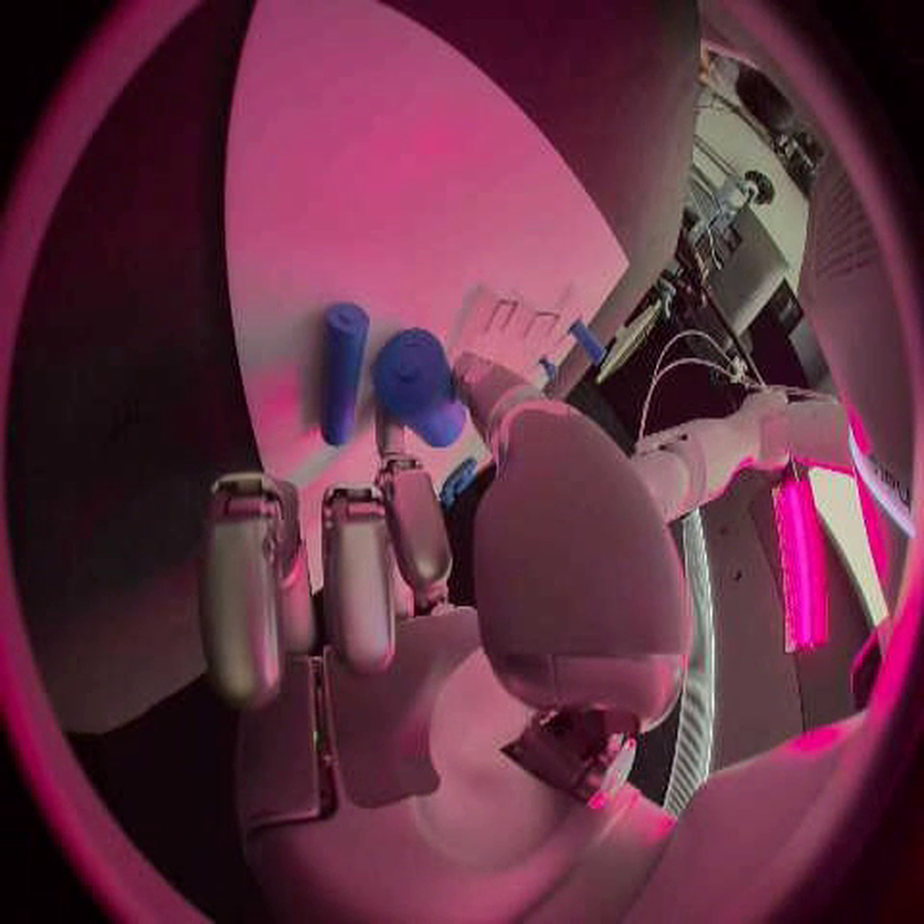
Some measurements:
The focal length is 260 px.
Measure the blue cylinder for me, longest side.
4.9 centimeters
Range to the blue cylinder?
8.2 centimeters
